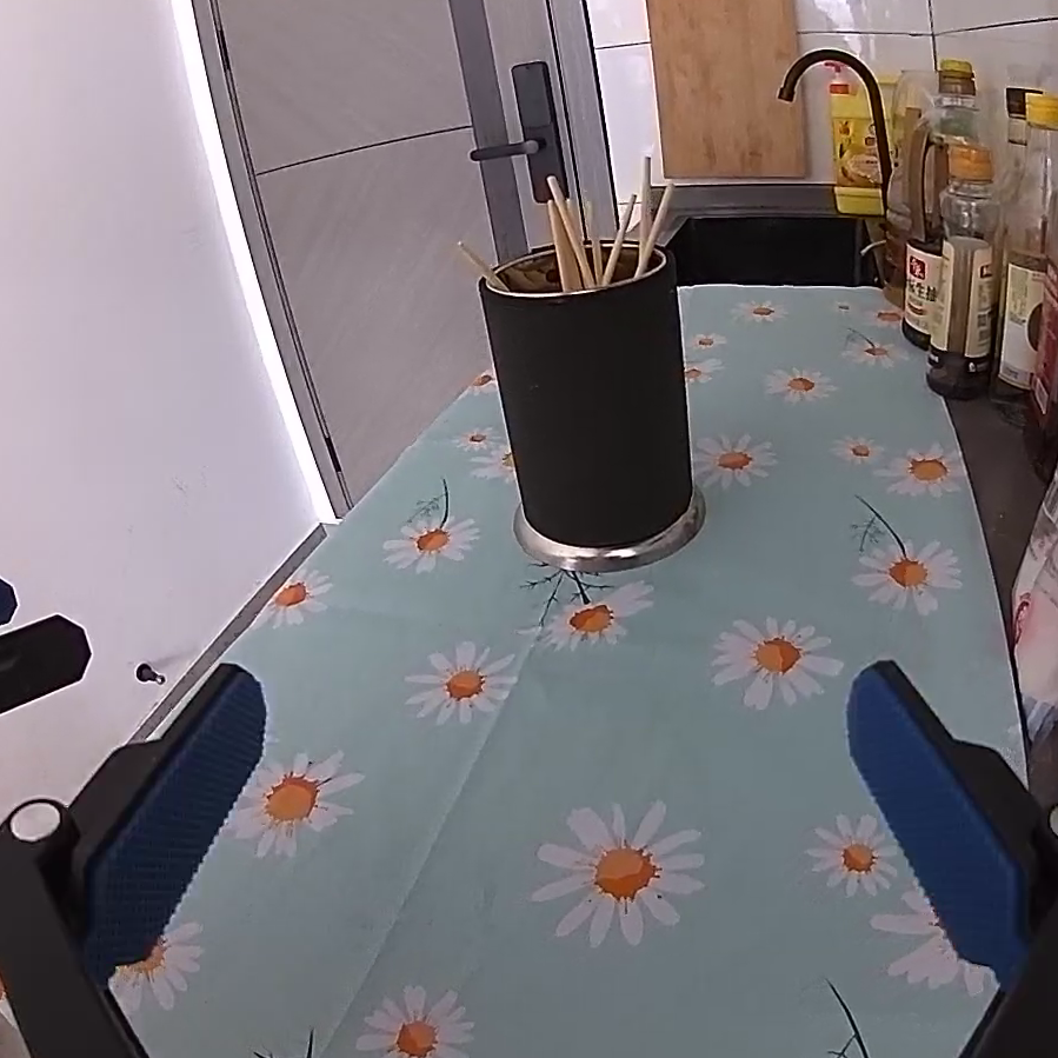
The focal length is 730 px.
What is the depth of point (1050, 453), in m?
0.393
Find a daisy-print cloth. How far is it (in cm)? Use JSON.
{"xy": [554, 906], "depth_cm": 23.9}
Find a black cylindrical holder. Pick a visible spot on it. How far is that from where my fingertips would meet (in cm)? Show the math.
Where the fingertips would meet: pixel (558, 673), depth ≈ 12.9 cm
Black cylindrical holder: pixel (593, 391), depth ≈ 36.3 cm
Forward = object depth − fingertip depth = 36.3 − 12.9 = 23.4 cm
Right of the fingertips ≈ 2.0 cm
Down from the fingertips ≈ -7.8 cm
Distance = √(forward² + right² + down²) = √(23.4² + 2.0² + (-7.8)²) = 24.7 cm
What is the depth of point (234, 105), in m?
1.422
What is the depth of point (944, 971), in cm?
18.0
